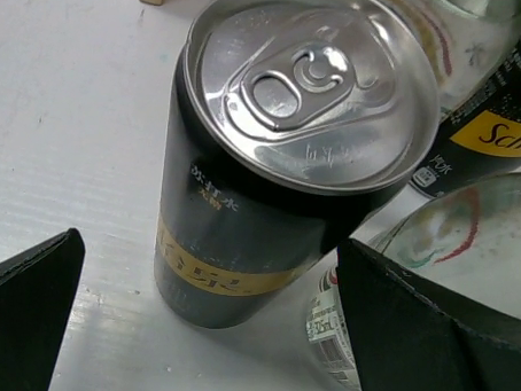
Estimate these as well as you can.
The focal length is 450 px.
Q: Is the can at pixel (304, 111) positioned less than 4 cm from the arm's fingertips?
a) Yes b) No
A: b
